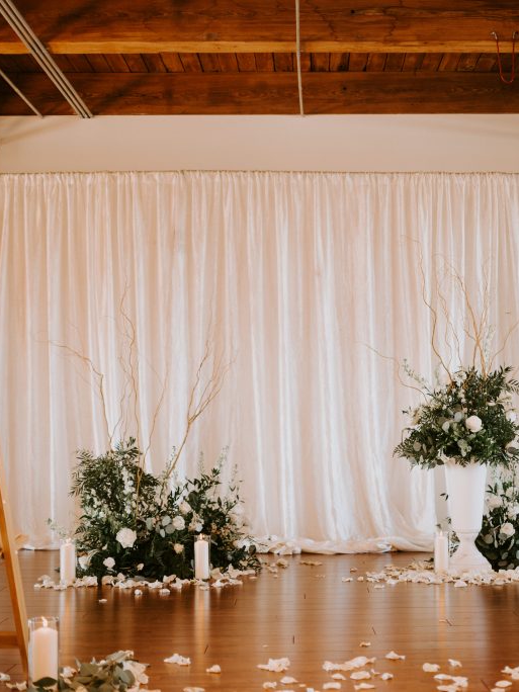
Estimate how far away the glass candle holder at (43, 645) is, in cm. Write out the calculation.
Opposite edges: (43, 616), (43, 678)
True size: about 18.0 cm
Size in the image = 678 - 616 = 62 px
Focal length: about 870 px
Depth = focal length * true size / size in the image = 870 * 18.0 / 62 = 252.6 cm
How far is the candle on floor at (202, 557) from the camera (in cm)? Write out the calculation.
Opposite edges: (201, 533), (202, 580)
True size: about 26.3 cm
Size in the image = sqrt((202 - 201)^2 + (580 - 533)^2) = 47 px
Depth = focal length * true size / size in the image = 870 * 26.3 / 47 = 486.8 cm
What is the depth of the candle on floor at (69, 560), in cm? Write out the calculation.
Opposite edges: (68, 539), (68, 586)
True size: about 26.3 cm
Size in the image = 586 - 539 = 47 px
Depth = focal length * true size / size in the image = 870 * 26.3 / 47 = 486.8 cm
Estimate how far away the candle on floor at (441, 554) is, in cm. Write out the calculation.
Opposite edges: (441, 529), (441, 575)
True size: about 26.0 cm
Size in the image = 575 - 529 = 46 px
Depth = focal length * true size / size in the image = 870 * 26.0 / 46 = 491.7 cm
